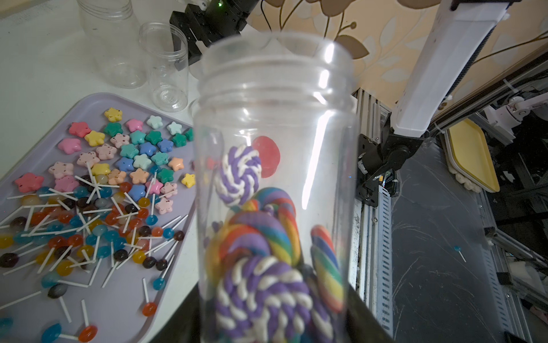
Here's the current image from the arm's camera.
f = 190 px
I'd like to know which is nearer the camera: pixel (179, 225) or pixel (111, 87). Pixel (179, 225)
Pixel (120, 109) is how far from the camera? 32.8cm
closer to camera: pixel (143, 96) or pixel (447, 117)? Pixel (143, 96)
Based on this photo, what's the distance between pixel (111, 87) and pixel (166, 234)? 27.2cm
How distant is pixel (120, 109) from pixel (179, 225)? 21.6cm
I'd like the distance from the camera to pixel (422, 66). 28.8cm
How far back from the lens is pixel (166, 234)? 27.3cm
